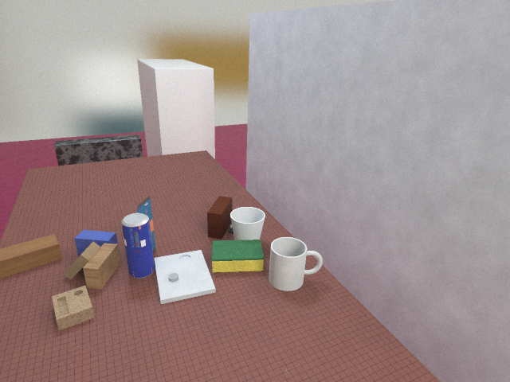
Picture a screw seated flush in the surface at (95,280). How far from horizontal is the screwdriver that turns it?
Roughly 0°.

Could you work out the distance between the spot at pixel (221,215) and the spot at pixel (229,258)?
Roughly 0.138 m.

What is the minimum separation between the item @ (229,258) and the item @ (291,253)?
Roughly 0.018 m.

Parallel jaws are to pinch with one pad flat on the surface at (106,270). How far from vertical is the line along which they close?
Roughly 90°.

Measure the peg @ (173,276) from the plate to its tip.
Roughly 0.008 m.

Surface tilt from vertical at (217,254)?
Roughly 90°.

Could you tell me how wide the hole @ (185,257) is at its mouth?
Roughly 0.026 m.

